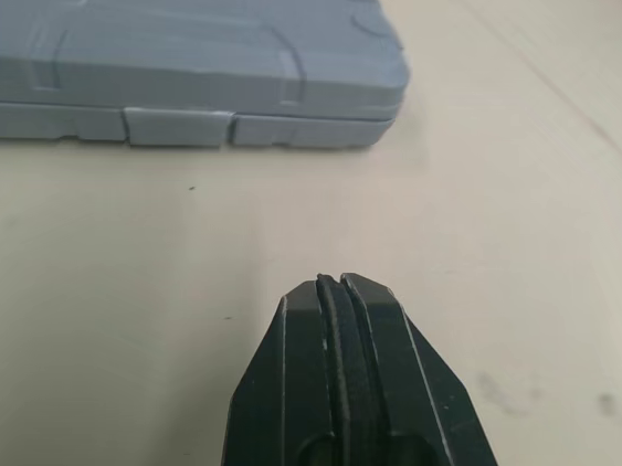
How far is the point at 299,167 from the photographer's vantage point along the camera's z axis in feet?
0.565

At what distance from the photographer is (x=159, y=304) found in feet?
0.424

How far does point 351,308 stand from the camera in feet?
0.242

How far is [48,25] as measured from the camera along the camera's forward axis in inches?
5.44

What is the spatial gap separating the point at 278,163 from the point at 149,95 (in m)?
0.052

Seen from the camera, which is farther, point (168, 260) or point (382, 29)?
point (382, 29)

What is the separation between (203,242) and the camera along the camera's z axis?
0.144 metres

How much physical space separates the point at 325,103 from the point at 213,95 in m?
0.041

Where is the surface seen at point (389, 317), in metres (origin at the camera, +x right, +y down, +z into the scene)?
(0.013, 0.014, 0.071)

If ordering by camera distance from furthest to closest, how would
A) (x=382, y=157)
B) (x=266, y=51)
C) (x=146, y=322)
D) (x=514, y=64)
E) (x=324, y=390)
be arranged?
(x=514, y=64), (x=382, y=157), (x=266, y=51), (x=146, y=322), (x=324, y=390)

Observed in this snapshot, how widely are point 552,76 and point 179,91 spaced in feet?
0.833

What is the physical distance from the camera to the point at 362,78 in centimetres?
16.2

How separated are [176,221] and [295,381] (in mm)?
98

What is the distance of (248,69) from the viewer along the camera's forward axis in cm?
15.0

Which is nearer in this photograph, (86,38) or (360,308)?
(360,308)

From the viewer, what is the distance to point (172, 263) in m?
0.138

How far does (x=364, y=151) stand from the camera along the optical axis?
0.187 meters

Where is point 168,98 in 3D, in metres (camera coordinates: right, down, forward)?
(-0.049, -0.046, 0.150)

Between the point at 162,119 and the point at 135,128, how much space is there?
0.010 meters

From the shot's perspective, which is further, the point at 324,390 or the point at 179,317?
the point at 179,317

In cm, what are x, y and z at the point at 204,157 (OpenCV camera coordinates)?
(-4.0, -2.8, 16.4)

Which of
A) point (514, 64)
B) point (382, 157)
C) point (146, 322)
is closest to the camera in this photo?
point (146, 322)

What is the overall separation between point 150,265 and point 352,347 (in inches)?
3.52
